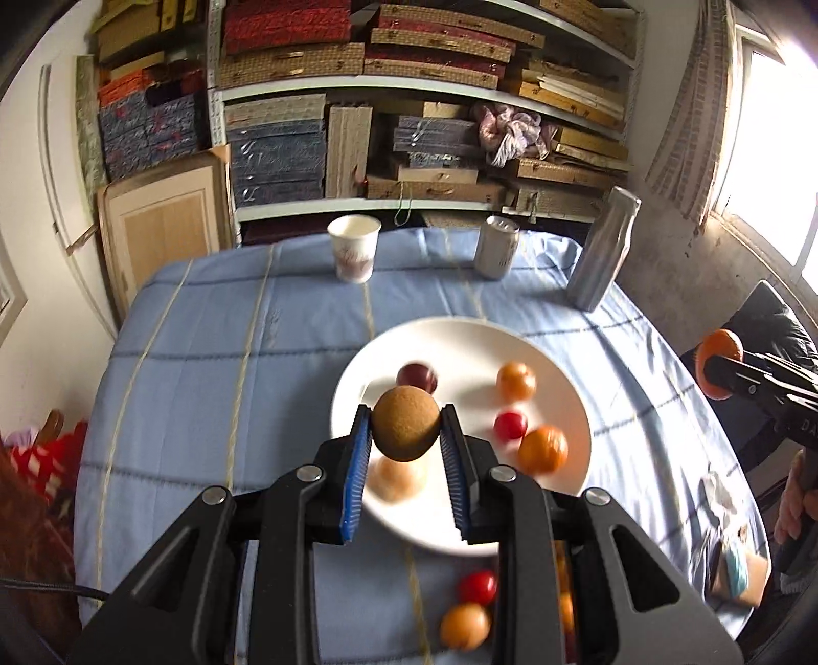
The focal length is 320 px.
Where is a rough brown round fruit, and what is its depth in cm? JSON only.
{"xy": [404, 431], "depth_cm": 10.9}
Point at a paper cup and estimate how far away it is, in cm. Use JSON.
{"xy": [355, 247], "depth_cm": 41.2}
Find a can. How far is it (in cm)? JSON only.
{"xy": [496, 247], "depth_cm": 45.9}
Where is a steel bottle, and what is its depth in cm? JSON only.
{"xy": [604, 248], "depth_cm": 39.6}
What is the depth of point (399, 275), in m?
0.484
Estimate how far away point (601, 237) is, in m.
0.390
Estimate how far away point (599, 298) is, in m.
0.451
